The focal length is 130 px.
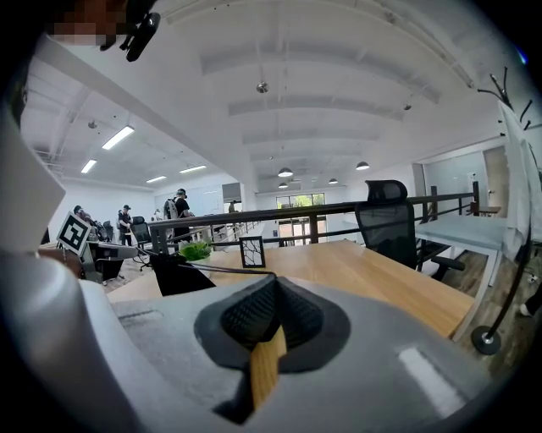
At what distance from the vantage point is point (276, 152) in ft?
15.726

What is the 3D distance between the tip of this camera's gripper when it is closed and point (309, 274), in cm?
43.2

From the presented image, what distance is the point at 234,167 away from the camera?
3619mm

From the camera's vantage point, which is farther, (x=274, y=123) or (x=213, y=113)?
(x=274, y=123)

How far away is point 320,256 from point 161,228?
1.391 metres

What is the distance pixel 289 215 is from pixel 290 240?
0.657ft

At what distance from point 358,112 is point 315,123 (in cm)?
133.7

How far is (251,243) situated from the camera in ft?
1.899

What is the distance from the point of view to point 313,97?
2467 mm

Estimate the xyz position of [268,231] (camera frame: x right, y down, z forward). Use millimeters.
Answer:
(-317, 986, 6746)

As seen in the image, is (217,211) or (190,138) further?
(217,211)

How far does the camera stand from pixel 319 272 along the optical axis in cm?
46.6

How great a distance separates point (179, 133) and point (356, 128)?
4848 millimetres

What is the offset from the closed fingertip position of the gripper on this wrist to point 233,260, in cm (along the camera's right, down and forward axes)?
(-22.4, 21.6, 57.7)

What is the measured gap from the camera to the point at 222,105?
7.581ft

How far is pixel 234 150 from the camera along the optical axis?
3428 mm

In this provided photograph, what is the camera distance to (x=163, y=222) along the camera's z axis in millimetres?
986

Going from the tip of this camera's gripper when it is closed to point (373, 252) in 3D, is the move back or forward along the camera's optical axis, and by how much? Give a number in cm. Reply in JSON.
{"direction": "forward", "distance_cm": 43.8}

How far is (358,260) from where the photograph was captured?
50.0 cm

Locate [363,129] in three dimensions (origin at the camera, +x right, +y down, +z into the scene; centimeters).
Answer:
(304.9, -282.9, 337.2)

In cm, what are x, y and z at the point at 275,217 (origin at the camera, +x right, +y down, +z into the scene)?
(1.2, 3.7, 95.3)

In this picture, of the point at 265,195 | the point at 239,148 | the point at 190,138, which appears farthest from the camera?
the point at 265,195

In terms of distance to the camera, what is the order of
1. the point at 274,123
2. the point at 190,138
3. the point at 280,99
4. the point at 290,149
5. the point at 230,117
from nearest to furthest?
the point at 190,138, the point at 280,99, the point at 230,117, the point at 274,123, the point at 290,149

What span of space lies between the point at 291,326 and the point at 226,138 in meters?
3.608

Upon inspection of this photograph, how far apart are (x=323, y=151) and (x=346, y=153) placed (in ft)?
3.628

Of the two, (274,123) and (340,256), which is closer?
(340,256)

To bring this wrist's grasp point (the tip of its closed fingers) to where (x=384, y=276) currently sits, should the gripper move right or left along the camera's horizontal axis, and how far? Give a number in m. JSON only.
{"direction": "right", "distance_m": 0.390}
